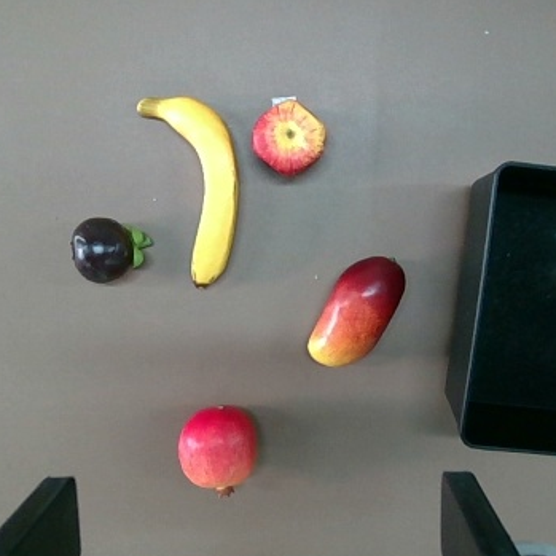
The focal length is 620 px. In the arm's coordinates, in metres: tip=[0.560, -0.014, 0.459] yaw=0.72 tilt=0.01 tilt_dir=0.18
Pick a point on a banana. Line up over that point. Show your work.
Banana: at (212, 184)
Going straight down, the gripper lands at: (289, 273)
Error right in the picture ≈ -0.070 m
Error up in the picture ≈ 0.092 m
Picture right, in the arm's axes = (cos(yaw), sin(yaw)) = (cos(0.72), sin(0.72)) = (0.752, 0.659)
Picture up, in the arm's axes = (-sin(yaw), cos(yaw)) = (-0.659, 0.752)
Move = error right * picture right + error up * picture up = -0.070 * (0.752, 0.659) + 0.092 * (-0.659, 0.752) = (-0.113, 0.023) m
New position = tip + move = (0.560, -0.014) + (-0.113, 0.023) = (0.447, 0.009) m
Length of the move = sqrt((-0.113)^2 + 0.023^2) = 0.115 m
Already lined up (within 0.02 m)? 0.115 >= 0.02, so no
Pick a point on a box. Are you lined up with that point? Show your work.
Box: at (477, 313)
Going straight down, the gripper lands at: (289, 273)
Error right in the picture ≈ 0.160 m
Error up in the picture ≈ -0.023 m
Picture right, in the arm's axes = (cos(yaw), sin(yaw)) = (cos(0.72), sin(0.72)) = (0.752, 0.659)
Picture up, in the arm's axes = (-sin(yaw), cos(yaw)) = (-0.659, 0.752)
Move = error right * picture right + error up * picture up = 0.160 * (0.752, 0.659) + (-0.023) * (-0.659, 0.752) = (0.135, 0.088) m
New position = tip + move = (0.560, -0.014) + (0.135, 0.088) = (0.695, 0.074) m
Length of the move = sqrt(0.135^2 + 0.088^2) = 0.161 m
Lined up (within 0.02 m)? 0.161 >= 0.02, so no
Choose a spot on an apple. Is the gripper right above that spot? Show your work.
Apple: at (289, 139)
Going straight down, the gripper lands at: (289, 273)
Error right in the picture ≈ 0.004 m
Error up in the picture ≈ 0.130 m
Picture right, in the arm's axes = (cos(yaw), sin(yaw)) = (cos(0.72), sin(0.72)) = (0.752, 0.659)
Picture up, in the arm's axes = (-sin(yaw), cos(yaw)) = (-0.659, 0.752)
Move = error right * picture right + error up * picture up = 0.004 * (0.752, 0.659) + 0.130 * (-0.659, 0.752) = (-0.083, 0.100) m
New position = tip + move = (0.560, -0.014) + (-0.083, 0.100) = (0.477, 0.086) m
Length of the move = sqrt((-0.083)^2 + 0.100^2) = 0.130 m
Lined up (within 0.02 m)? 0.130 >= 0.02, so no
